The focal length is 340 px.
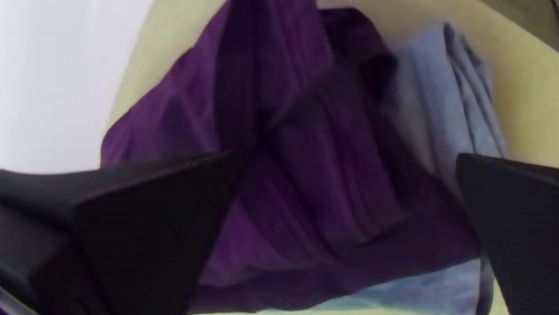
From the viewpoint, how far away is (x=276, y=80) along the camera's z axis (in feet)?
0.505

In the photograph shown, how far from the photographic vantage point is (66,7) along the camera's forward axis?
358 millimetres

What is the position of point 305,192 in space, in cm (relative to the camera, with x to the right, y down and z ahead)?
(1.2, 1.6, 15.6)

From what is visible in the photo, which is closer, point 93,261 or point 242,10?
point 93,261

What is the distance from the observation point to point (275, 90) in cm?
15.5

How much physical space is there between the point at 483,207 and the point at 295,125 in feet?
0.295

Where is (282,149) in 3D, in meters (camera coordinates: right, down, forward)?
(0.002, -0.004, 0.159)

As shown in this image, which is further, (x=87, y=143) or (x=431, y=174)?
(x=87, y=143)

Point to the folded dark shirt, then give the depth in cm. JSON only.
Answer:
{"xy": [303, 184], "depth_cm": 15.6}

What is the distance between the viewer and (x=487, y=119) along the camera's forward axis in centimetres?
14.5

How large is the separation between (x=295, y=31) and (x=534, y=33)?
3.423ft

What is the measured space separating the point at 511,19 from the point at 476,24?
93.2cm

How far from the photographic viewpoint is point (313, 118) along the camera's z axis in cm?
14.9

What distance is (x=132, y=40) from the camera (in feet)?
1.550

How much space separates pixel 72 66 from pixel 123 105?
0.491ft

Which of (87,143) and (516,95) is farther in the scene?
(87,143)

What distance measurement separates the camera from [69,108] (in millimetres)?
473

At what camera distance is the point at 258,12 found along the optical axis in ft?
0.512
